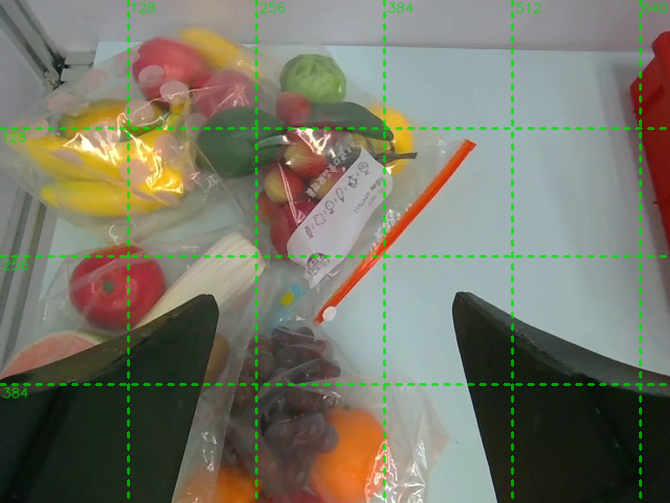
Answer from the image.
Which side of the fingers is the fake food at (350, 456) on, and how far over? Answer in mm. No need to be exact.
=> The left/right displacement of the fake food at (350, 456) relative to the tool tip is 11 millimeters to the right.
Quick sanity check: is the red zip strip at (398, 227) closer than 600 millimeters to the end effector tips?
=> Yes.
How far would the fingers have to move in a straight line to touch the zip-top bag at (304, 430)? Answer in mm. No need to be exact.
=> The distance separating the zip-top bag at (304, 430) from the fingertips is 172 millimeters.
